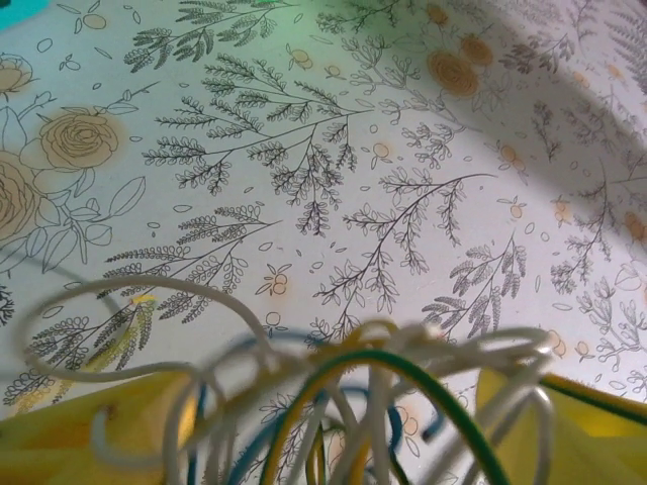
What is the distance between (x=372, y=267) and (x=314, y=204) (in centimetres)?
3.9

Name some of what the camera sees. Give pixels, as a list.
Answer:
- cables (384, 354)

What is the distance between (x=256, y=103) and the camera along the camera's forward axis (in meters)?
0.193

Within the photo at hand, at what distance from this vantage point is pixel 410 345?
17.2cm

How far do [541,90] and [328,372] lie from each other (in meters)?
0.267

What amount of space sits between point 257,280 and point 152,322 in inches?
1.64

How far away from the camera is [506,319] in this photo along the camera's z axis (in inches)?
7.73

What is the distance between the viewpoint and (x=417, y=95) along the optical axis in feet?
0.782

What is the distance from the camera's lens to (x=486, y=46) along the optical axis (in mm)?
287

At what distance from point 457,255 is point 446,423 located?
0.265 feet

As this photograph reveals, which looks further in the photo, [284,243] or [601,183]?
[601,183]

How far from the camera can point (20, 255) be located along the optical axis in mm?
133

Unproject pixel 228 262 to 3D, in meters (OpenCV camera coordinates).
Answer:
(-0.039, 0.008, 0.158)

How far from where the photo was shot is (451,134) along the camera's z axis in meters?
0.236

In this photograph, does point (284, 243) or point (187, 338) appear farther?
point (284, 243)

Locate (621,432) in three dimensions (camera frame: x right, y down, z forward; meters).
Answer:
(0.051, 0.033, 0.068)

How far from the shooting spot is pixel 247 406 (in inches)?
5.52

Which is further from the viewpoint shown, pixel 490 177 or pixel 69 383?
pixel 490 177
